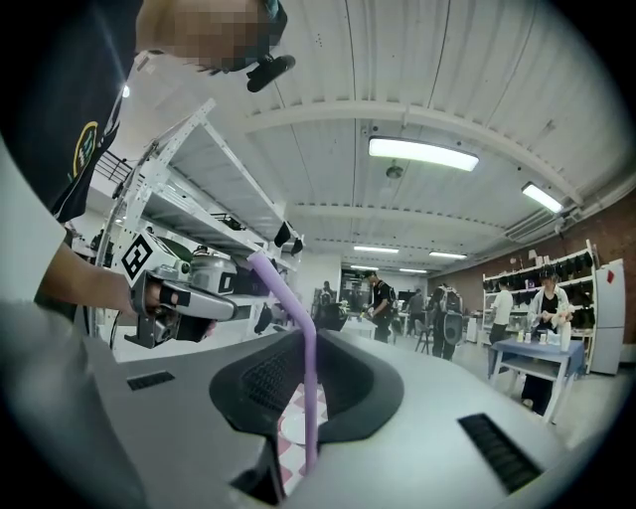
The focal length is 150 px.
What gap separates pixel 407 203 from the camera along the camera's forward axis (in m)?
2.476

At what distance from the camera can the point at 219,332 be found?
1.173 m

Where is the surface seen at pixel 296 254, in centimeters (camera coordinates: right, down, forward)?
(-31.4, 1.4, 217.1)

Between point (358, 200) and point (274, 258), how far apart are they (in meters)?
2.039

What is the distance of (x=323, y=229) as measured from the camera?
415.7 cm

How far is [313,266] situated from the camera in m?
5.652

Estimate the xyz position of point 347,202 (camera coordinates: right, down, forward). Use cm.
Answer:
(57.3, -99.8, 283.3)

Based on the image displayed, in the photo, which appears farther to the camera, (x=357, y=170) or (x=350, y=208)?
(x=350, y=208)

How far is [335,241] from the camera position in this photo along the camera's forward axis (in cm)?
479.8

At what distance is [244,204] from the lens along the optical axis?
4.320 ft

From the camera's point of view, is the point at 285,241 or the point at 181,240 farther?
the point at 181,240

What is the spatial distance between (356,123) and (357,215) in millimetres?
1763

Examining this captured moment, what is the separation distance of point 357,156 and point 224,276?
6.657ft

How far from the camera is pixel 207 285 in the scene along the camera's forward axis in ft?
2.613

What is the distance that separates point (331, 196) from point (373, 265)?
3693 millimetres

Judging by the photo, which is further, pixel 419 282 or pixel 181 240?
pixel 419 282

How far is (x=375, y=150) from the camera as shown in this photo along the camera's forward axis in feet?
4.149
